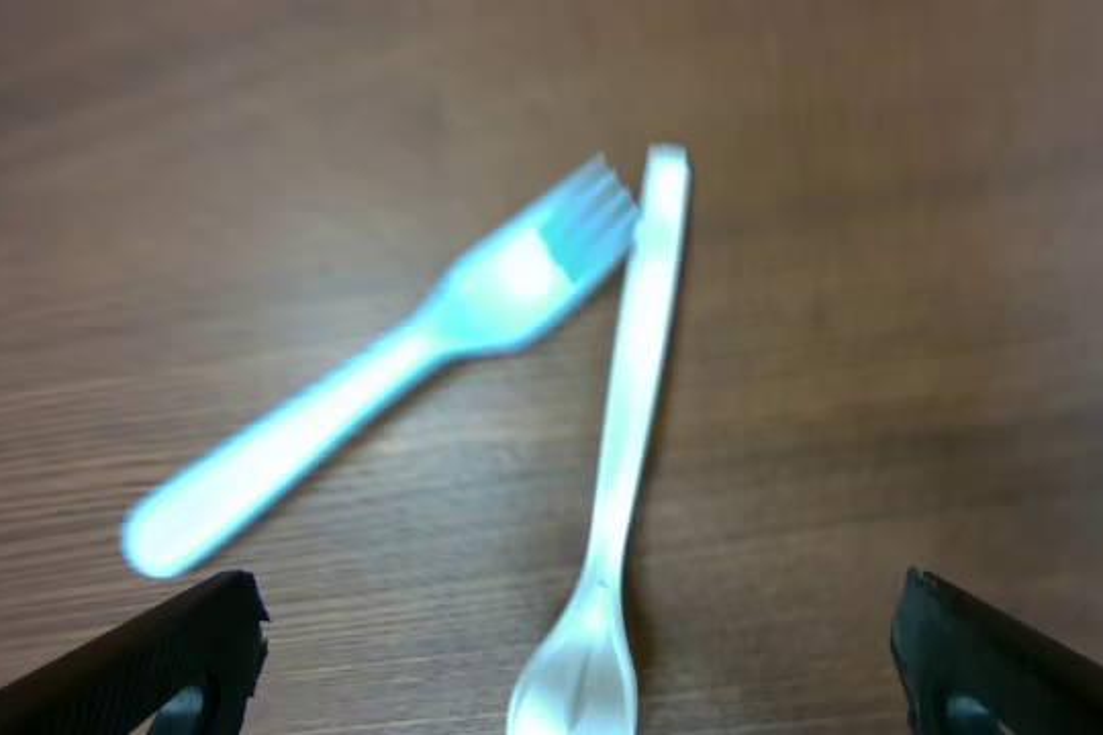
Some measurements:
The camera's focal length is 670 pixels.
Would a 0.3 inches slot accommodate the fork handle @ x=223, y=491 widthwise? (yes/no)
no
